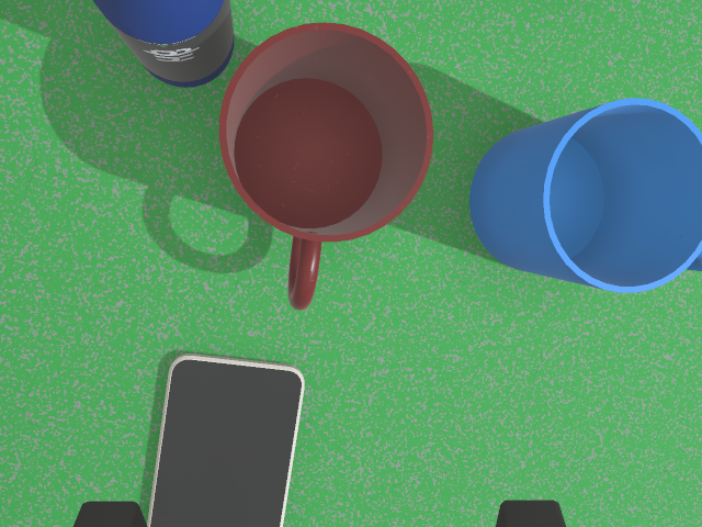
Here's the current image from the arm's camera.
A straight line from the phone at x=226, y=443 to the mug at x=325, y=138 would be 18.4 centimeters long.
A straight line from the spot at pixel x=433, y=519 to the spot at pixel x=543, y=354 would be 12.7 centimeters long.
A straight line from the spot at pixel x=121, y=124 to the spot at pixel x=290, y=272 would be 12.4 centimeters long.
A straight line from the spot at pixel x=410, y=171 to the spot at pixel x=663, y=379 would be 24.7 centimeters long.
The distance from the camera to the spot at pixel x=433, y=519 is 37.2 centimeters.
